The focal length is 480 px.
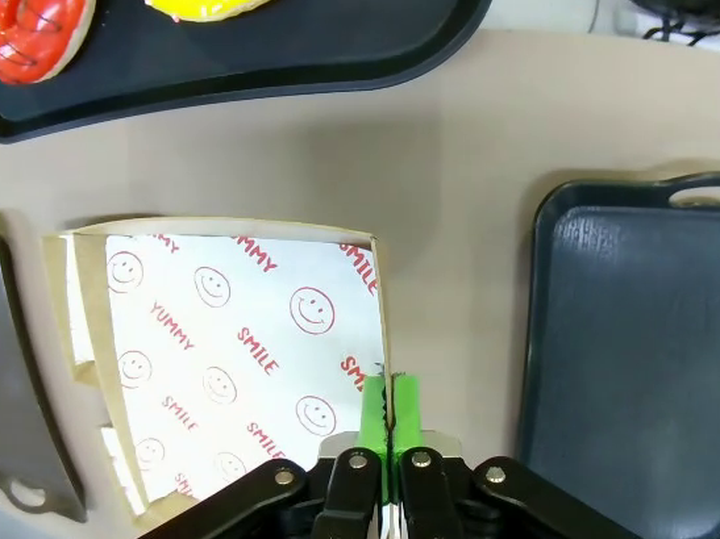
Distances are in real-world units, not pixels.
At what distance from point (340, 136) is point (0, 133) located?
0.35m

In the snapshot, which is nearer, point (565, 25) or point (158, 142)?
point (565, 25)

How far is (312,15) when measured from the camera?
296 mm

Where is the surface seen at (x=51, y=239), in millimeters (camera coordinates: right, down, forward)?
(-293, -29, 388)

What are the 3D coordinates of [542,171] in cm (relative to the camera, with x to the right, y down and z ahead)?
(12.3, -6.7, 30.1)

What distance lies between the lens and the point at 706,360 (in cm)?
30.6

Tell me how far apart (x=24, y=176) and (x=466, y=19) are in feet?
1.36

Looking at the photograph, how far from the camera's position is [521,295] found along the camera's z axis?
0.33 meters

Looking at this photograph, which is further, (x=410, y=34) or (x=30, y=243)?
(x=30, y=243)

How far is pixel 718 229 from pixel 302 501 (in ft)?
1.12

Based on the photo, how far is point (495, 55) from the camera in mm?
286

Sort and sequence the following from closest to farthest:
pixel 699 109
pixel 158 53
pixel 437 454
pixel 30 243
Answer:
pixel 437 454 → pixel 699 109 → pixel 158 53 → pixel 30 243

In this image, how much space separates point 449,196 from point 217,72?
0.624ft

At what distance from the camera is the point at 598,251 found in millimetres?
304

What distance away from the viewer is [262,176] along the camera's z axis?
1.105 ft

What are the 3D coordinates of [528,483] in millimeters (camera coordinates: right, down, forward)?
(36, 46, 91)

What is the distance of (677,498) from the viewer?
34.4cm

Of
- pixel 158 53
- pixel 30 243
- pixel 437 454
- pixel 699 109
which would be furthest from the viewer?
pixel 30 243

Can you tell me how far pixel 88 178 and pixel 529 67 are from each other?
0.36 m

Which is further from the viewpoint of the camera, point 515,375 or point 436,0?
point 515,375

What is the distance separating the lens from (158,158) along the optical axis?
1.140ft

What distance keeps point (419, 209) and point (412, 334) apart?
93 millimetres

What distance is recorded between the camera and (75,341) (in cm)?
41.6
